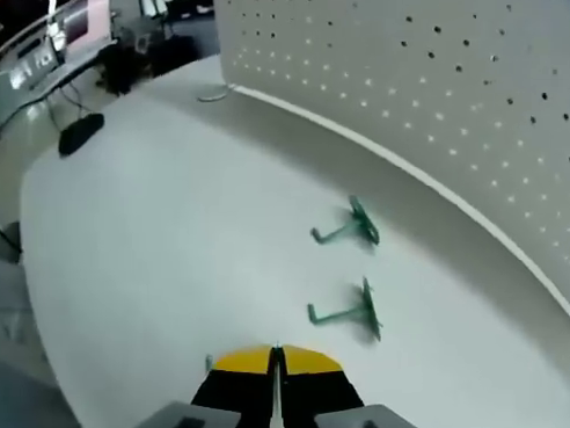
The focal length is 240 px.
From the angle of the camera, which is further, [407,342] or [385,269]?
[385,269]

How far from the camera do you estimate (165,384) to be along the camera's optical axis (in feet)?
0.385

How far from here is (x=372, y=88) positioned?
0.693 ft

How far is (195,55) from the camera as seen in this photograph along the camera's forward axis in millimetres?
1877

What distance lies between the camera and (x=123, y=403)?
103 mm

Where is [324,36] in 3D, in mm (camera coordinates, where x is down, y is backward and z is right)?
(-183, -202, 42)

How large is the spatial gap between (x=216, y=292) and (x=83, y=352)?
127mm

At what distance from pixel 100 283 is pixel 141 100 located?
13.94 inches

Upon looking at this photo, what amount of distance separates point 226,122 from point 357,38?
0.607ft

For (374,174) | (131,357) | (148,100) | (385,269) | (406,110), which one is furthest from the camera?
(148,100)

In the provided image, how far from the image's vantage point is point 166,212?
202 millimetres

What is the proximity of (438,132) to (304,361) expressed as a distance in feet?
0.720

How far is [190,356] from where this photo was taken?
131mm

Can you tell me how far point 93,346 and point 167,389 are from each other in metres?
0.073

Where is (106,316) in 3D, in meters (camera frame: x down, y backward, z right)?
(0.077, -0.142, -0.139)

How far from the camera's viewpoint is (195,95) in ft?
1.139

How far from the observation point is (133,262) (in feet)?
0.562

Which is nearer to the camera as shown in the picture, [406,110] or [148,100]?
[406,110]

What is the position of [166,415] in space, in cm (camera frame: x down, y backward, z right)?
(5.4, -4.3, -3.2)

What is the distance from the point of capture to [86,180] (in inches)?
9.27

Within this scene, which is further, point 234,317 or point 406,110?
point 406,110

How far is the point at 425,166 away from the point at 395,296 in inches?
5.61

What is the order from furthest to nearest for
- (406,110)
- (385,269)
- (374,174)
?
(374,174)
(406,110)
(385,269)
